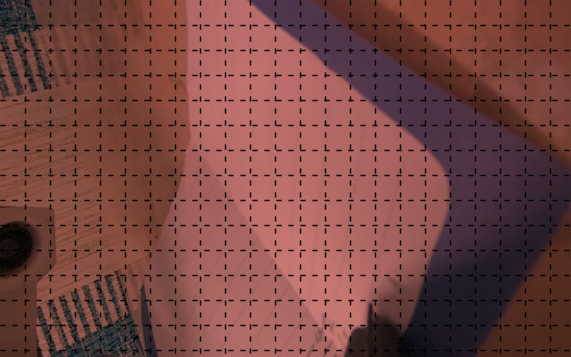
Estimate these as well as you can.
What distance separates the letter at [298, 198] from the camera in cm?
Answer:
11.4 cm
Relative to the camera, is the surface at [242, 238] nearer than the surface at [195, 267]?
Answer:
yes
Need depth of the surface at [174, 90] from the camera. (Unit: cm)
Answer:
17.4 cm
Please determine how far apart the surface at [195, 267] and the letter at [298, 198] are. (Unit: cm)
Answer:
8.3 cm
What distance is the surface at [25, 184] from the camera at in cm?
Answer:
62.3 cm
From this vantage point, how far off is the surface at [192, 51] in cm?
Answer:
14.4 cm
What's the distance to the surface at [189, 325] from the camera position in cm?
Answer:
18.3 cm
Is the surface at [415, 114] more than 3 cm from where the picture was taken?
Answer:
yes
